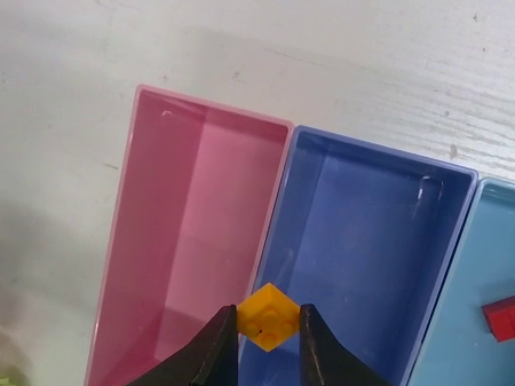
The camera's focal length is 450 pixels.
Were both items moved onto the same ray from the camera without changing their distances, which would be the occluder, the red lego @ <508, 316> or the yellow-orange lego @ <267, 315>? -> the yellow-orange lego
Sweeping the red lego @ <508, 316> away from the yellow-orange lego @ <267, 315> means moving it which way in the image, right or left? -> right
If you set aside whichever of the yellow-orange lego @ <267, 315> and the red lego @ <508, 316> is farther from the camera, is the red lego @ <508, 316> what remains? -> no
